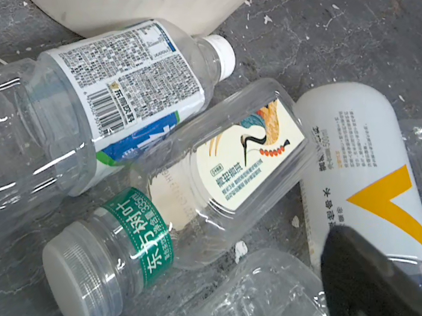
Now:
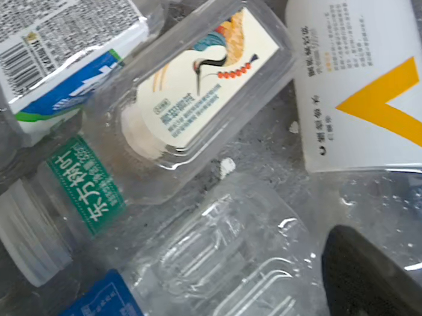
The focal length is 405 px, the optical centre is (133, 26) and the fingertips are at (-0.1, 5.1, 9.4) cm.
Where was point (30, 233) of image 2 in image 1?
[93, 272]
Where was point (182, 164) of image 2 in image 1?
[231, 226]
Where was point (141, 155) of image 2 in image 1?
[197, 212]
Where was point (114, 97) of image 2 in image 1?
[170, 156]
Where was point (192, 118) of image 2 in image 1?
[241, 185]
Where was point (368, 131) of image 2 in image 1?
[375, 222]
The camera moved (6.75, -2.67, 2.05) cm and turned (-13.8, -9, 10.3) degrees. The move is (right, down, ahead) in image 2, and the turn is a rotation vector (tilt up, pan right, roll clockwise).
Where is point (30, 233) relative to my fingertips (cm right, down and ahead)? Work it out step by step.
Same point in image 1: (93, 272)
Lens distortion: small
Corrected for the turn = (93, 272) rotated by (13.8, 9, -10.3) degrees = (190, 152)
Shift in x = 190 − 30 = 160 px
Pixels from centre = 190 − 133 = 57 px
Depth = (focal length × move right − pixels from centre × move ahead) / shift = (405 × 6.75 − 57 × 2.05) / 160 = (2733.75 − 116.85) / 160 = 2616.9 / 160 = 16.4 cm
Right of the camera ≈ -4.1 cm
Down from the camera ≈ 7.8 cm
From the fingertips = (right, down, depth) − fingertips = (-4.1, 7.8, 16.4) − (-0.1, 5.1, 9.4) = (-4.0, 2.7, 7.0) cm
Between the fingers? no
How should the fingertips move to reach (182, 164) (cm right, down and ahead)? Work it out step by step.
Same point in image 1: (231, 226)
Lens distortion: small
Corrected for the turn = (231, 226) rotated by (13.8, 9, -10.3) degrees = (316, 98)
Shift in x = 316 − 182 = 134 px
Pixels from centre = 316 − 133 = 183 px
Depth = (focal length × move right − pixels from centre × move ahead) / shift = (405 × 6.75 − 183 × 2.05) / 134 = (2733.75 − 375.15) / 134 = 2358.6 / 134 = 17.6 cm
Right of the camera ≈ 2.2 cm
Down from the camera ≈ 5.6 cm
From the fingertips = (right, down, depth) − fingertips = (2.2, 5.6, 17.6) − (-0.1, 5.1, 9.4) = (2.3, 0.5, 8.2) cm
Between the fingers? no
